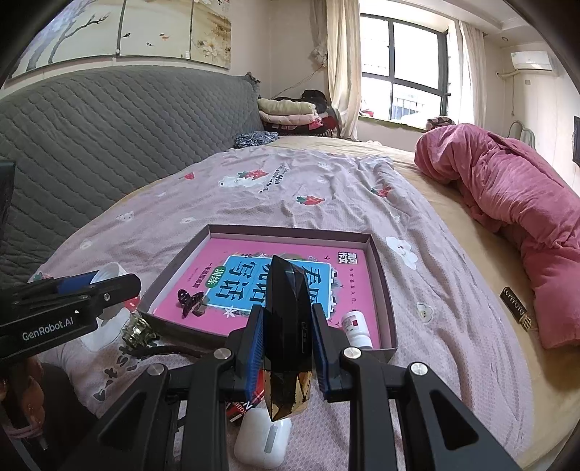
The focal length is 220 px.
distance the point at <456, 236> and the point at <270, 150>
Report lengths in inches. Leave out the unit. 34.9
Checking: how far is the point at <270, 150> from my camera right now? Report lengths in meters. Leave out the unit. 1.003
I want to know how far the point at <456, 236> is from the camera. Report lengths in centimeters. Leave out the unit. 44.7
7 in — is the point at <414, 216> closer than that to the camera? no
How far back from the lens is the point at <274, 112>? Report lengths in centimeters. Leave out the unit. 163.6
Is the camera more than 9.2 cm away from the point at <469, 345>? yes
